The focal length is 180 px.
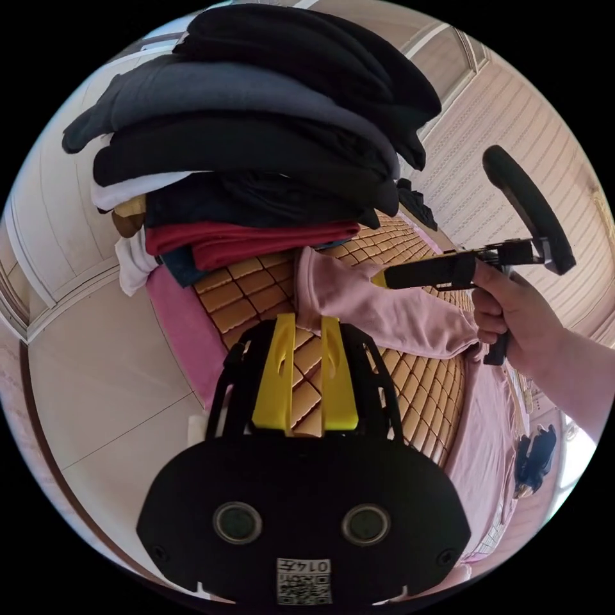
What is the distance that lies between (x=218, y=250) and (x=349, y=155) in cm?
15.2

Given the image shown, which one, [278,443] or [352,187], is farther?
[352,187]

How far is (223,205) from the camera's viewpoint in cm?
12.5

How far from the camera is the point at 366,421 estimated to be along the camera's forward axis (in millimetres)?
61

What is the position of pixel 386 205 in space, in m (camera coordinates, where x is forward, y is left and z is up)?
(0.204, -0.104, 0.147)

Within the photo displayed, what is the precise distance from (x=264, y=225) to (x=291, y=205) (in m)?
0.032

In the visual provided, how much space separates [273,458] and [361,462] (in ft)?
0.089

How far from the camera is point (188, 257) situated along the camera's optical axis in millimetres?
143

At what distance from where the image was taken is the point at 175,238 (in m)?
0.115

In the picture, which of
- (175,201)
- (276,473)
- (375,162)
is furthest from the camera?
(375,162)

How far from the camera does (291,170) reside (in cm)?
11.2

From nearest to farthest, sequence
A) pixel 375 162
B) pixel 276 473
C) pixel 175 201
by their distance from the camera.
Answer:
pixel 276 473, pixel 175 201, pixel 375 162

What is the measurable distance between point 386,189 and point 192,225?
0.225m

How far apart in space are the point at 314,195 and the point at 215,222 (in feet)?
0.315

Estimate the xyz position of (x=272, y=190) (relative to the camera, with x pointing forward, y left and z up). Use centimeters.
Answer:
(13.0, 3.1, 10.5)

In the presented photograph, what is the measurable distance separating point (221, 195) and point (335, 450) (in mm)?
177

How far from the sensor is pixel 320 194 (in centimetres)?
15.4

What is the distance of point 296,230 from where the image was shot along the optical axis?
0.193m

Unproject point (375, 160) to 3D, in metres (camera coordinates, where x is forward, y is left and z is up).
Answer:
(0.147, -0.073, 0.169)

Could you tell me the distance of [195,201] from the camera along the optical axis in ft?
0.354

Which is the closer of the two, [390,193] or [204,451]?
[204,451]

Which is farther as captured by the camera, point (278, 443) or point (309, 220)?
point (309, 220)

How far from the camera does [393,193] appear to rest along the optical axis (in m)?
0.201
